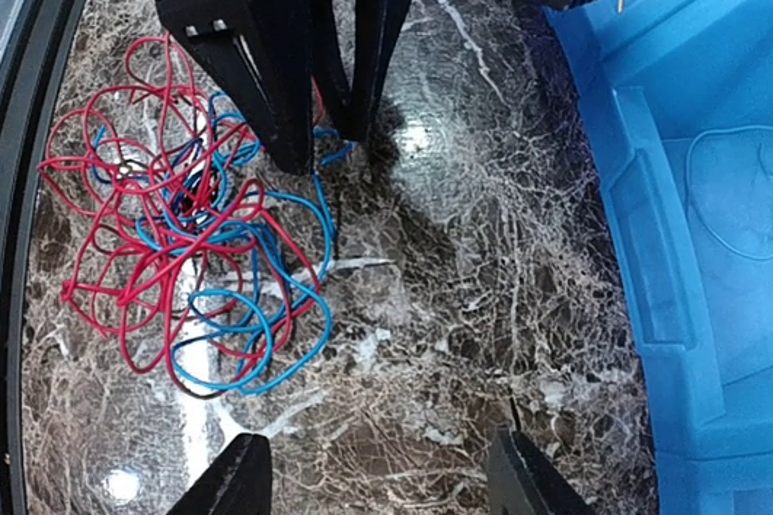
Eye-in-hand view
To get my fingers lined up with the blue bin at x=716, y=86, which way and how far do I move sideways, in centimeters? right 14.6
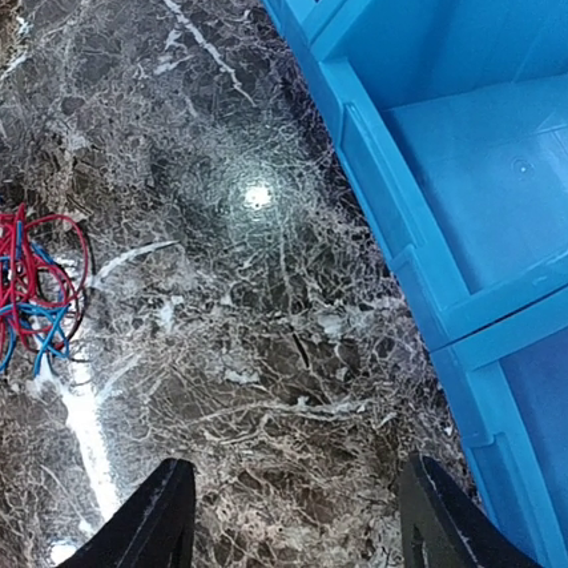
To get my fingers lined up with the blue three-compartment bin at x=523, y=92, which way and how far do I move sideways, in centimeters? right 15.4
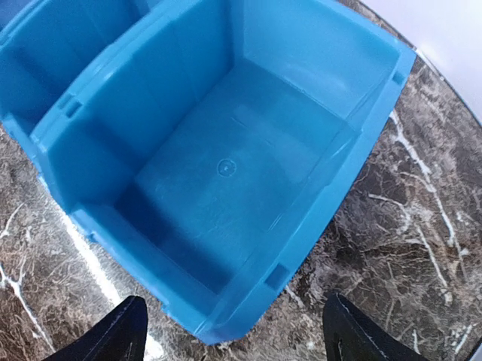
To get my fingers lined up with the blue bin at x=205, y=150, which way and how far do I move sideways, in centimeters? left 2.7
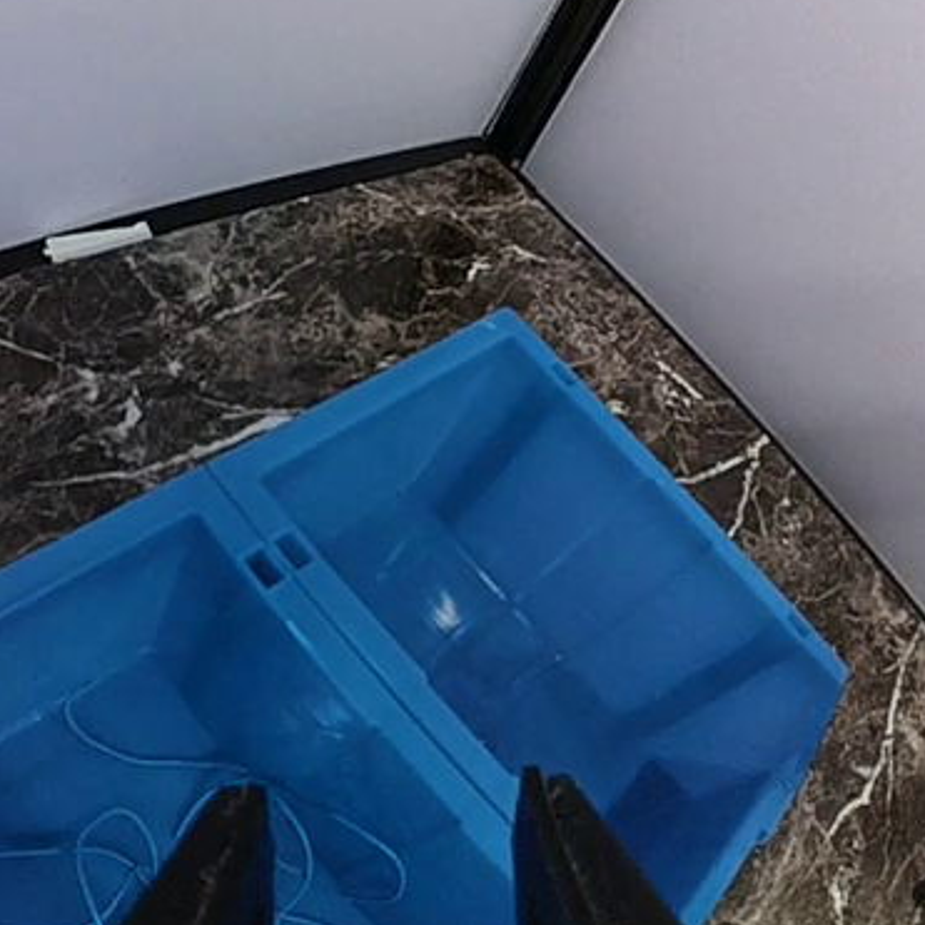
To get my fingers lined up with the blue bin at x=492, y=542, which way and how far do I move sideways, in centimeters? right 4.9
